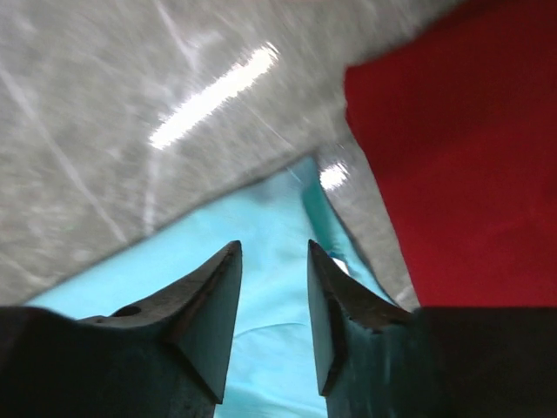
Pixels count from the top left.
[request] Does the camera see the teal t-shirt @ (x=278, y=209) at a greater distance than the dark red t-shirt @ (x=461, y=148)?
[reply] yes
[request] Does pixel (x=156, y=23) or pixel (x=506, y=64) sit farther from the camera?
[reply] pixel (x=156, y=23)
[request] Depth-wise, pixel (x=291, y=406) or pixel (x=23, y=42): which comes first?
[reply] pixel (x=23, y=42)
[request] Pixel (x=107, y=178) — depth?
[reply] 22.8 cm
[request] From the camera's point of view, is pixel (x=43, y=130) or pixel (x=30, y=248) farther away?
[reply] pixel (x=30, y=248)
